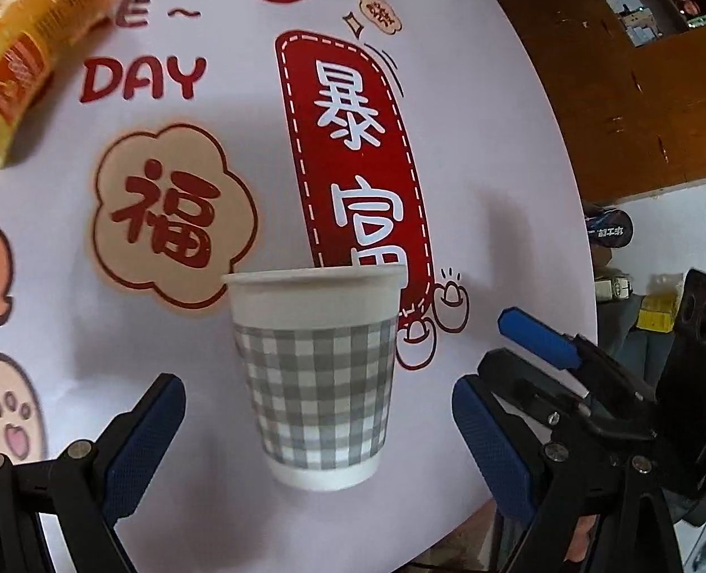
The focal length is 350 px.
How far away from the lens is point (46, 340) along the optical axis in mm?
100

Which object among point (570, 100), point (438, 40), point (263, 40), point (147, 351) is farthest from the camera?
point (570, 100)

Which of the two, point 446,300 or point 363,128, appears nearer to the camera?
point 363,128

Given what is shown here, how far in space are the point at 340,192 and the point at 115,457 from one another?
0.563ft

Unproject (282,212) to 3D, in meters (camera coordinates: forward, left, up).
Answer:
(0.172, 0.036, 0.038)

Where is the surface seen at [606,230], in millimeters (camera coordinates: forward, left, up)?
(1559, -1453, 306)

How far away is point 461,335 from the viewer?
9.70 inches

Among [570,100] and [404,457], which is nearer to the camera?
[404,457]

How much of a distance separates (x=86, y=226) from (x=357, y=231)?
14.4 centimetres

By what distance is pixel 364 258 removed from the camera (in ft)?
0.655

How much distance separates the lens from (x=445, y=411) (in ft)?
0.757

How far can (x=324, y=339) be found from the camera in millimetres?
107

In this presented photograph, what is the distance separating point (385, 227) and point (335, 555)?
0.211m

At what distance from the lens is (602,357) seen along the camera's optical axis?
0.167 m

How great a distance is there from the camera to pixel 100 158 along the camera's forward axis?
11.9cm

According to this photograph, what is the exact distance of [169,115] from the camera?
0.139 m

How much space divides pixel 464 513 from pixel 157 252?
0.304 meters

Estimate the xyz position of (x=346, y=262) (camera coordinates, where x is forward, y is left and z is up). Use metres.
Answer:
(0.192, 0.003, 0.013)

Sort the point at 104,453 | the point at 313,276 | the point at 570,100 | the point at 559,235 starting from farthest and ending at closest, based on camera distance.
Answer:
1. the point at 570,100
2. the point at 559,235
3. the point at 313,276
4. the point at 104,453

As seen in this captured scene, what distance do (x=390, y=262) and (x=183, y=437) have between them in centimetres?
15.1

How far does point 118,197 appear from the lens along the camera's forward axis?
0.406 ft

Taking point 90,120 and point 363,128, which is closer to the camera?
point 90,120

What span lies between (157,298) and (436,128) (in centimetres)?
24.1
